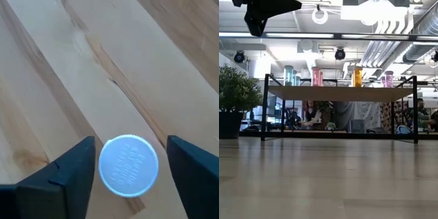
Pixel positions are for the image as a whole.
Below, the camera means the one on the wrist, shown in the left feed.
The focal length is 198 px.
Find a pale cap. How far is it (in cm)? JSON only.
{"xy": [128, 165], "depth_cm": 8.7}
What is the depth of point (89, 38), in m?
0.162
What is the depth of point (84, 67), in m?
0.161
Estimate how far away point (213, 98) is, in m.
0.140
